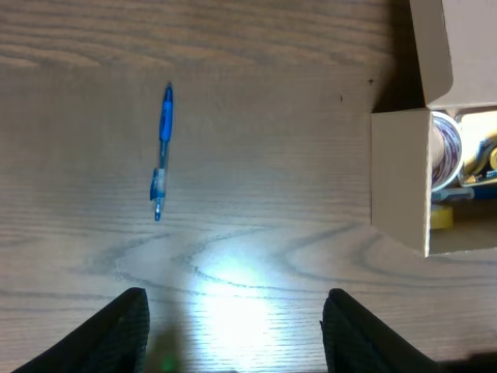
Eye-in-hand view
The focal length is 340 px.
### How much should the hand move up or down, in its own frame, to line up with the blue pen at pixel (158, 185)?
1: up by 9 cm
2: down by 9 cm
2

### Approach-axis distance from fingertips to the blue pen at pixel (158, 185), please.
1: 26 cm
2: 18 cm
1

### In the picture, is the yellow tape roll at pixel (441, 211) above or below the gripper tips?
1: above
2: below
1

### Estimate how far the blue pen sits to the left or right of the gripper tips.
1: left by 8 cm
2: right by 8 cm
1

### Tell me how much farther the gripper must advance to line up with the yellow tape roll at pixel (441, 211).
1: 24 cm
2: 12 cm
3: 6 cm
1

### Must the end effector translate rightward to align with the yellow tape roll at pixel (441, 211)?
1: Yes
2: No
1

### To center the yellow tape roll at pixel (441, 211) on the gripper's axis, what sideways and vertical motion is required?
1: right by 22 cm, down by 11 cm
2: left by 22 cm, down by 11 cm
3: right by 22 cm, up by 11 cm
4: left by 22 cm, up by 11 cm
1

